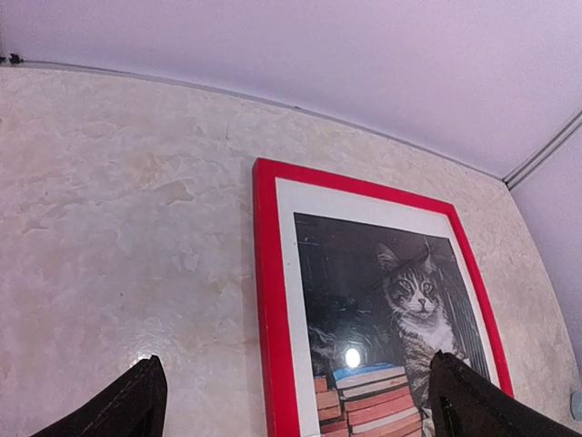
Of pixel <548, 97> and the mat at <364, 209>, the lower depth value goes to the mat at <364, 209>.
